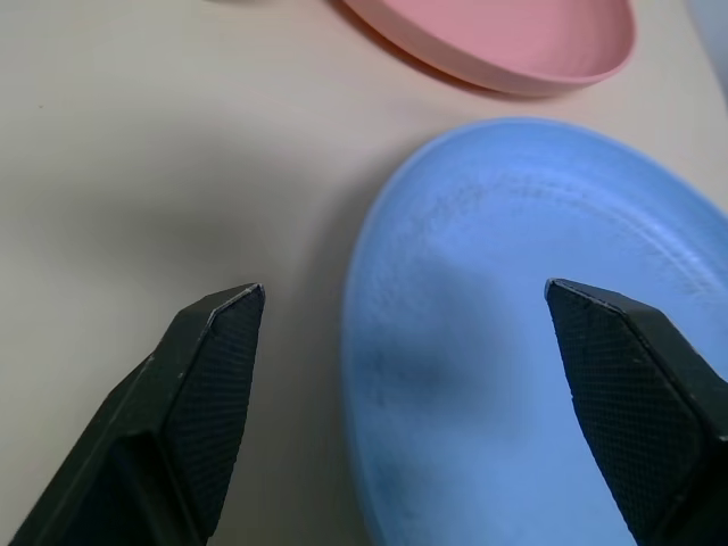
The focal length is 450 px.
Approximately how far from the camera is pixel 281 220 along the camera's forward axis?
14.3 centimetres

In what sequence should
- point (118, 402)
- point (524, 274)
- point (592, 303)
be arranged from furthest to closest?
point (524, 274), point (592, 303), point (118, 402)

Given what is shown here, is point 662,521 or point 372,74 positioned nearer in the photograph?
point 662,521

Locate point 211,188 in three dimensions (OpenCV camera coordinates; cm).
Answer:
(-4.7, -2.6, 14.1)

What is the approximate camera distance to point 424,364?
0.430 feet

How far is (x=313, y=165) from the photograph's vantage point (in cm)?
15.9

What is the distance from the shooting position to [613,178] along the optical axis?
19.5 centimetres

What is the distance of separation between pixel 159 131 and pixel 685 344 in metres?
0.15

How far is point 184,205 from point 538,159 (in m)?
0.14

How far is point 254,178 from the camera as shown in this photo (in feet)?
0.49

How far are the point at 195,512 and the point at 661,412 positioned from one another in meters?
0.07

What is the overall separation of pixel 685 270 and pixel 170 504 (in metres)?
0.22

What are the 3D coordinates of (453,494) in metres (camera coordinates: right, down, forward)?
(0.025, 0.058, 0.116)

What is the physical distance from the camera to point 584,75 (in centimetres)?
22.1

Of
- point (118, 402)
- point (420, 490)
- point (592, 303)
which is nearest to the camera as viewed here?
point (118, 402)

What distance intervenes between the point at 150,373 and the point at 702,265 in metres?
0.23

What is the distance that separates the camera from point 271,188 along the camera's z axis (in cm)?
14.8

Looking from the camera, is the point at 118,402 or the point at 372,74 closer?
the point at 118,402

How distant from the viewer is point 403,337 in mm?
133

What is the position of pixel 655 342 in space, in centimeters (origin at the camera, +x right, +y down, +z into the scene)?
(4.5, 1.1, 6.8)

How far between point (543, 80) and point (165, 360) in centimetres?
20.0

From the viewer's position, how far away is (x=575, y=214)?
0.19 metres

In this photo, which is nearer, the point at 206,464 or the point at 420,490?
the point at 206,464
